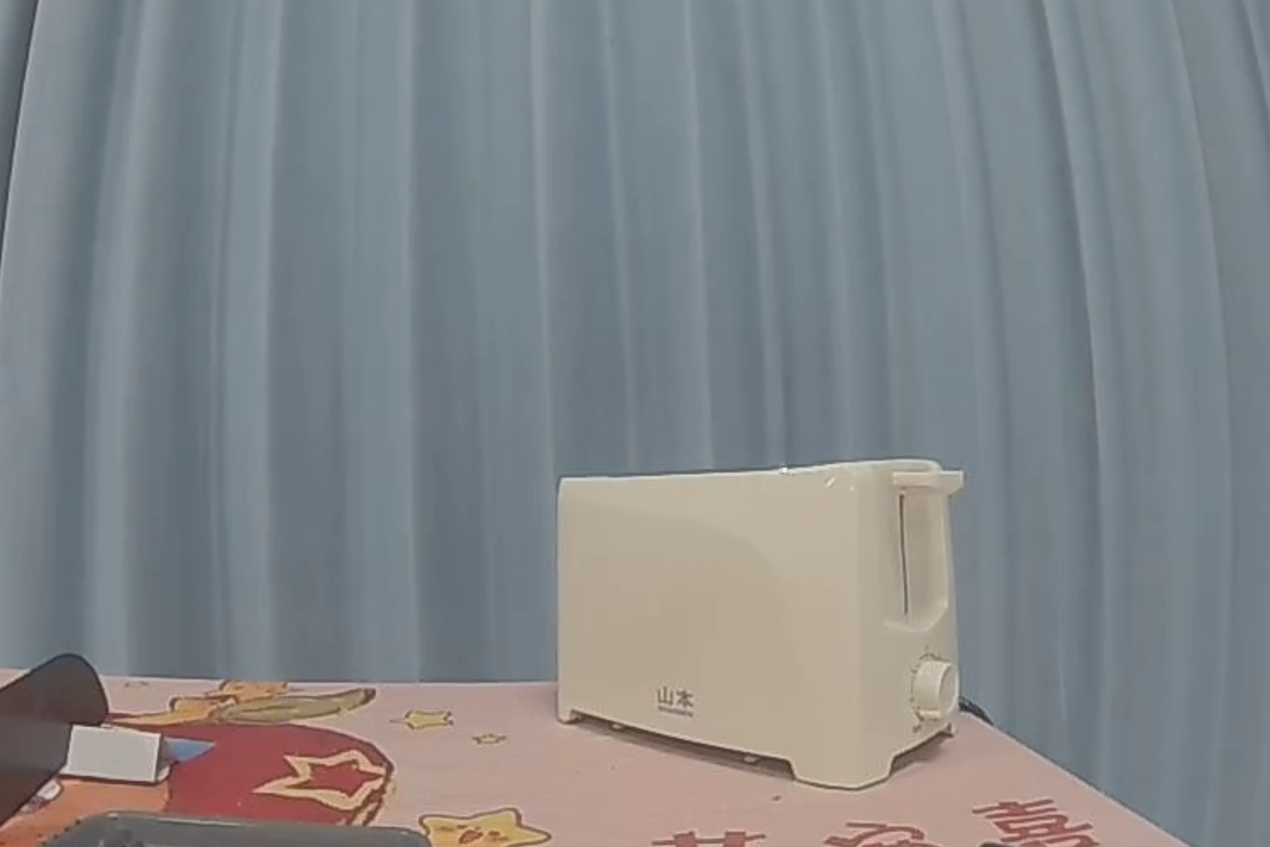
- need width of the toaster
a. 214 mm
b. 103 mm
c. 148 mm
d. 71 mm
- c
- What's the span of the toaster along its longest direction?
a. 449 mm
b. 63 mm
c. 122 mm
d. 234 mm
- d
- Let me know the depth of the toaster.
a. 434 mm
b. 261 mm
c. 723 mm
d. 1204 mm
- a
